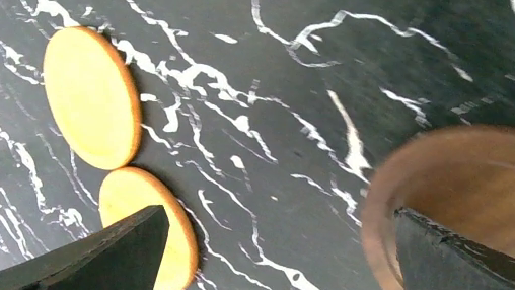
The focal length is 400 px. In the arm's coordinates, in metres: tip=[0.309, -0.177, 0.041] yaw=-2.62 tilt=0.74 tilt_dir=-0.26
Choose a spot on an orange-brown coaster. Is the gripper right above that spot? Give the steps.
Orange-brown coaster: at (93, 99)
Going straight down, the gripper lands at: (320, 185)
Error right in the picture ~ -0.156 m
Error up in the picture ~ 0.020 m
Picture right, in the arm's axes = (cos(yaw), sin(yaw)) = (cos(-2.62), sin(-2.62)) = (-0.867, -0.498)
Picture up, in the arm's axes = (-sin(yaw), cos(yaw)) = (0.498, -0.867)
Move = error right * picture right + error up * picture up = -0.156 * (-0.867, -0.498) + 0.020 * (0.498, -0.867) = (0.145, 0.060) m
Target = tip + move = (0.309, -0.177) + (0.145, 0.060) = (0.454, -0.117) m
Distance to move = sqrt(0.145**2 + 0.060**2) = 0.157 m
Lined up (within 0.02 m)? 0.157 >= 0.02, so no
